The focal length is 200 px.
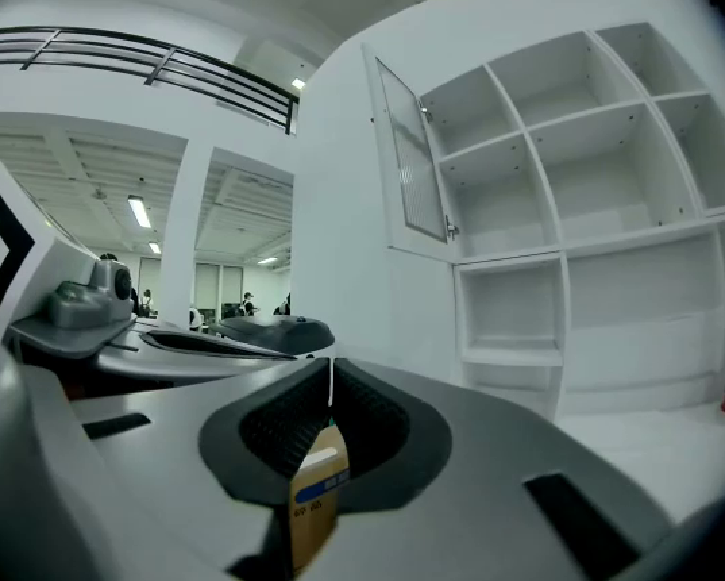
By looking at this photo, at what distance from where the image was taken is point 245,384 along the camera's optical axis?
71mm

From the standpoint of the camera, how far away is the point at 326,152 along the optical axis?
1.316 meters

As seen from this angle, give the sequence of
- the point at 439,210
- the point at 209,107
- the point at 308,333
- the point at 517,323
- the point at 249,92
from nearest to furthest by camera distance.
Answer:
1. the point at 439,210
2. the point at 517,323
3. the point at 308,333
4. the point at 209,107
5. the point at 249,92

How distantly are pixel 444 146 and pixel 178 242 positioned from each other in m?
1.591

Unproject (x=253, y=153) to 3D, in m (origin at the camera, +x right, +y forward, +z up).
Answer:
(-0.912, 1.335, 1.152)

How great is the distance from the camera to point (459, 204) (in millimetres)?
722

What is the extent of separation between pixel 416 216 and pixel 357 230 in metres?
0.748

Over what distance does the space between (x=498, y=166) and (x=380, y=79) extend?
18.19 inches

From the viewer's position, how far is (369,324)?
1044mm

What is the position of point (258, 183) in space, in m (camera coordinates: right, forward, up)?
(-1.221, 2.008, 1.260)

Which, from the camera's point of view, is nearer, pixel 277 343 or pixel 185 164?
pixel 277 343

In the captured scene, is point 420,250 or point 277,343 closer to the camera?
point 420,250

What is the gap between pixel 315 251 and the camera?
4.510 ft

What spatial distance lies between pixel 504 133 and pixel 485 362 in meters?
0.806

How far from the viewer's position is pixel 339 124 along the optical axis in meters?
1.214

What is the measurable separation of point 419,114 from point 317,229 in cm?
99.5

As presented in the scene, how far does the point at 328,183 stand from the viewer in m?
1.291

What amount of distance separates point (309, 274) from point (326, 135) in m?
1.128

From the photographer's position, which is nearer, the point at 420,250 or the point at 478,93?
the point at 420,250

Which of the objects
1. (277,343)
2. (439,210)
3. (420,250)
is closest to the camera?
(420,250)

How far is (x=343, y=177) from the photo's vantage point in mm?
1187

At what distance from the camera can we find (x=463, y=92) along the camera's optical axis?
1.681 ft

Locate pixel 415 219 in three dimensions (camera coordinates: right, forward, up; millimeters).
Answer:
(108, 391, 140)
